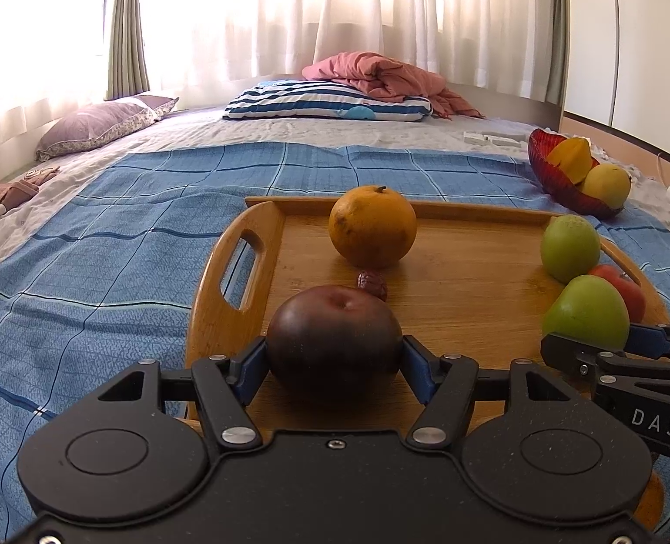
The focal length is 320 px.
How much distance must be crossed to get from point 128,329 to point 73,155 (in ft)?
3.518

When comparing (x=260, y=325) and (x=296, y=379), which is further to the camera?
(x=260, y=325)

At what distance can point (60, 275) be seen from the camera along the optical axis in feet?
0.743

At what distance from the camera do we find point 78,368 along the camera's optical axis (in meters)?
0.151

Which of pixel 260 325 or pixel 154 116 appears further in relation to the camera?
pixel 154 116

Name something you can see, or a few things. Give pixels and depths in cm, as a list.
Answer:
- wooden tray (216, 306): 17.0 cm
- dark purple-brown fruit (334, 339): 12.3 cm

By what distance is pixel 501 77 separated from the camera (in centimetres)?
132.6

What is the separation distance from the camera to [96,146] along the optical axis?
0.802 metres

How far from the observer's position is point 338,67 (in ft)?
3.218

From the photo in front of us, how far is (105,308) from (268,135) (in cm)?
61.7

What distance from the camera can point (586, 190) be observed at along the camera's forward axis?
0.398m

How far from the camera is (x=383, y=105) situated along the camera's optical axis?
0.926 meters

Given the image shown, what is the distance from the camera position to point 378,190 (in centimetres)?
23.0

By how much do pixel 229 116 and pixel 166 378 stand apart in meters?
1.074

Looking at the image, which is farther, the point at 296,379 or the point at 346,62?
the point at 346,62

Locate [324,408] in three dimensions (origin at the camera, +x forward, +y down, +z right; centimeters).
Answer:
(14.9, 6.6, -0.5)

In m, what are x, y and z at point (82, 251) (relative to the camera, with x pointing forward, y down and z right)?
(0.258, -0.018, -0.258)

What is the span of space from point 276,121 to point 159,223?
710 mm
